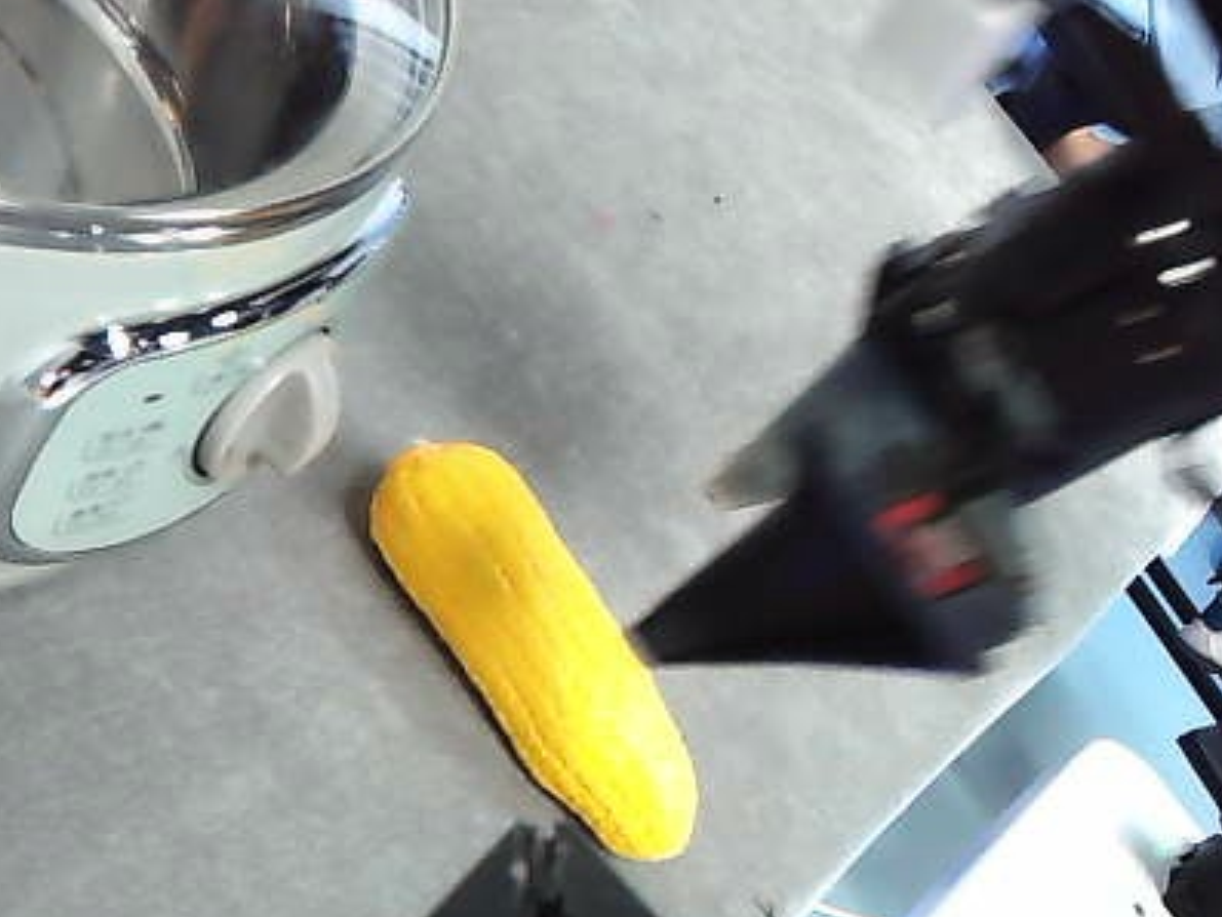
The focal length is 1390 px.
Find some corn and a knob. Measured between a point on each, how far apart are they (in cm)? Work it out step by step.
Corn: pixel (466, 540), depth ≈ 38.5 cm
Knob: pixel (275, 426), depth ≈ 30.8 cm
Gap in the image plane ≈ 4.4 cm
Depth gap = 38.5 - 30.8 = 7.7 cm
Total distance = sqrt(gap in the image plane^2 + depth gap^2) = sqrt(4.4^2 + 7.7^2) = 8.9 cm
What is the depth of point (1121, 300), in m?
0.277
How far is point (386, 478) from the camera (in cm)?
40.1
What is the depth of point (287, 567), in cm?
38.5
